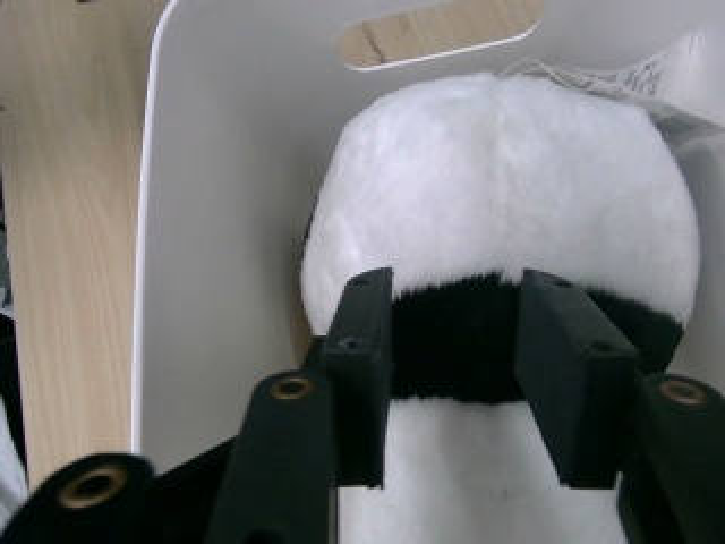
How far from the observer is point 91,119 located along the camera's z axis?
1.155 ft

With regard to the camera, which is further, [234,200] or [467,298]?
[234,200]

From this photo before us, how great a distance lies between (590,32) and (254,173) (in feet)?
0.48

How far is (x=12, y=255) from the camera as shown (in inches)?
12.90

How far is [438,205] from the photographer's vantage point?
14.5 centimetres

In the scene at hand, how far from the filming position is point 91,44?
14.76 inches

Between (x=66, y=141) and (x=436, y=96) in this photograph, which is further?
(x=66, y=141)

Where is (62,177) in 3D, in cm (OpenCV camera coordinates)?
(-19.5, -6.2, 34.0)

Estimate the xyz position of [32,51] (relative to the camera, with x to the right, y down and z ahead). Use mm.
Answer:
(-241, -162, 383)

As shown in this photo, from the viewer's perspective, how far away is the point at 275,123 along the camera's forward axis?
21.2 centimetres

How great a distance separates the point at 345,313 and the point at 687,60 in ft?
0.56

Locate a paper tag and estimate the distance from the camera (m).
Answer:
(651, 78), 0.179 m

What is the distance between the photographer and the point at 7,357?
50.3cm

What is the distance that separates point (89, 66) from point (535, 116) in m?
0.35

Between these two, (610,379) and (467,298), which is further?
(467,298)

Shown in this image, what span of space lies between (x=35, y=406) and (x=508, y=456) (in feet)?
0.91

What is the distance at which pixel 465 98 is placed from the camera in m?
0.15

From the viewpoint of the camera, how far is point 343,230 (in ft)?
0.53
